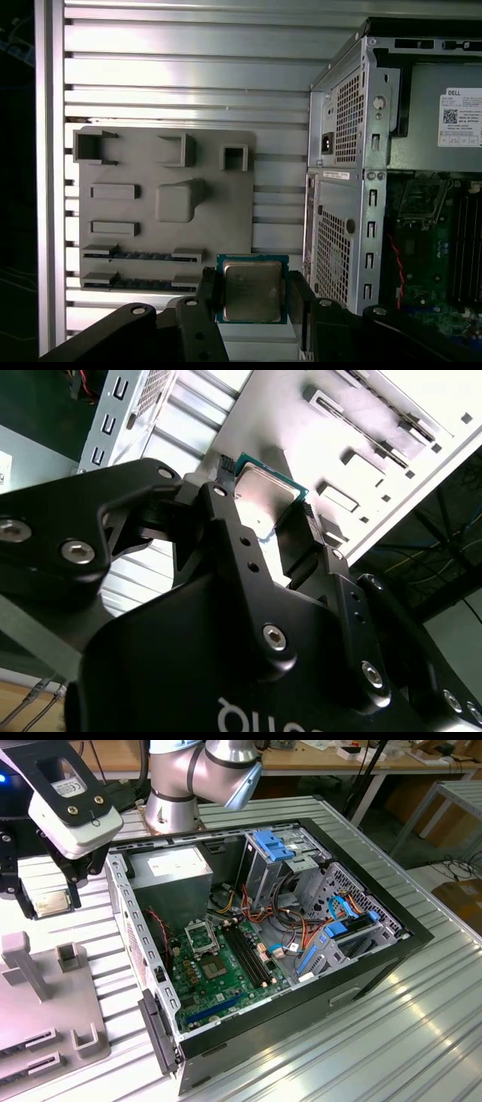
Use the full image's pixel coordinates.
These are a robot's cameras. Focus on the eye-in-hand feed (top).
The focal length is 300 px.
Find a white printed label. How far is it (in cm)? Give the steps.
Pixel: (459, 116)
Edge pixels: (459, 87), (459, 147)
Size in pixels = 147 - 87 = 60 px
True size ≈ 4.3 cm
Depth = focal length · true size / size in pixels = 300 · 4.3 / 60 = 21.5 cm
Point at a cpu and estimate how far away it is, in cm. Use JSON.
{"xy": [252, 290], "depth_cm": 15.1}
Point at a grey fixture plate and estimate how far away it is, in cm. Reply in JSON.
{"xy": [166, 196], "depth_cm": 23.2}
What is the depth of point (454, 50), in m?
0.203
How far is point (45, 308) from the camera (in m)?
0.389
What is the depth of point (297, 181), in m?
0.376
